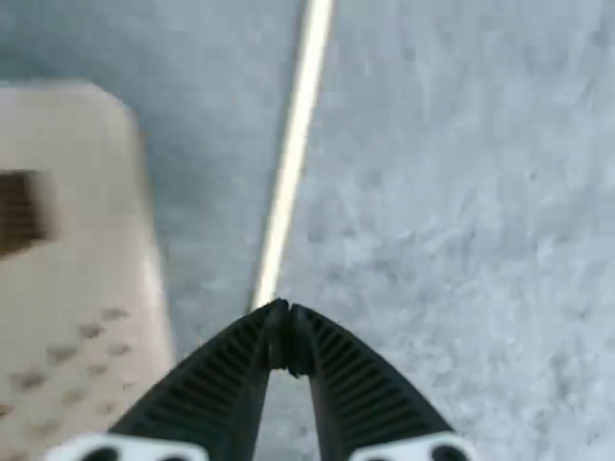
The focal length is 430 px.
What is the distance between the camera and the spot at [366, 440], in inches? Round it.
approx. 3 inches
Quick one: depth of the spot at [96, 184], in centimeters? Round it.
approx. 16 centimeters
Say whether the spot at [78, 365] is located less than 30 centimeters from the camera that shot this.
yep
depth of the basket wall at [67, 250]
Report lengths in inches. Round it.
approx. 5 inches
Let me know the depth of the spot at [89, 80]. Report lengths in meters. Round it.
approx. 0.17 meters
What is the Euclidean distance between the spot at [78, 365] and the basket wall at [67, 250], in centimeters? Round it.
approx. 4 centimeters
